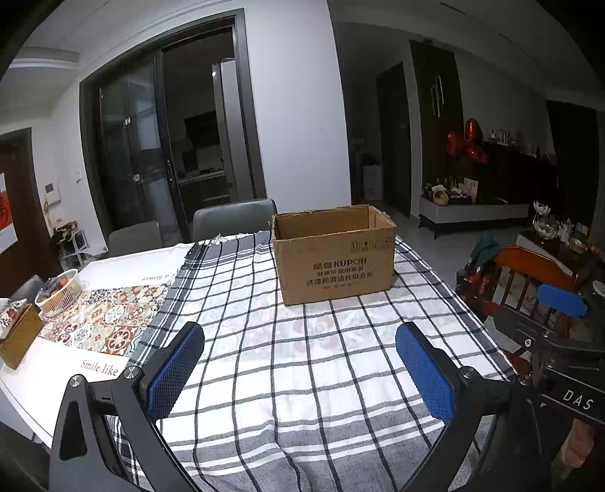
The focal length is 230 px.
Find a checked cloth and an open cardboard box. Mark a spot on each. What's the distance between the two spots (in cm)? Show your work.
Checked cloth: at (303, 360), depth ≈ 34.1 cm
Open cardboard box: at (335, 257), depth ≈ 40.6 cm
Gap across the image ≈ 17.0 cm
Depth gap = 40.6 - 34.1 = 6.5 cm
Total distance = √(gap across the image² + depth gap²) = √(17.0² + 6.5²) = 18.2 cm
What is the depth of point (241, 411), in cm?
26.3
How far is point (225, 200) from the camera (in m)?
3.347
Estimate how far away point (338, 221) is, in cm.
52.8
